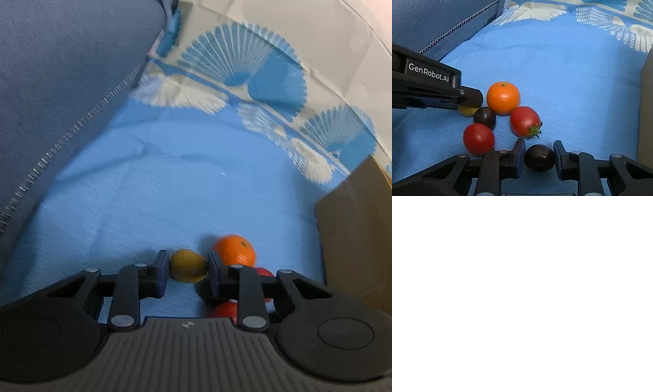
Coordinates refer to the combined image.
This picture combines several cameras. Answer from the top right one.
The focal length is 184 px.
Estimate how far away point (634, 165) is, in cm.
7.7
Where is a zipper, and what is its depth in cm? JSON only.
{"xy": [459, 28], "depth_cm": 32.0}
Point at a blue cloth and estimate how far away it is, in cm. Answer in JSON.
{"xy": [566, 63], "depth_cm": 27.8}
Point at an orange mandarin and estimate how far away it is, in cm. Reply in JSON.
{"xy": [504, 98], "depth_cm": 19.3}
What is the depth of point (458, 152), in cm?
17.3
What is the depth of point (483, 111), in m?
0.19
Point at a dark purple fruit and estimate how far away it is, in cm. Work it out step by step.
Pixel: (539, 158)
Edges: (539, 172), (540, 144)
Size in pixels = sqrt((540 - 539)**2 + (172 - 144)**2) = 28 px
Real size ~ 2.1 cm
Depth = focal length * real size / size in pixels = 184 * 2.1 / 28 = 13.8 cm
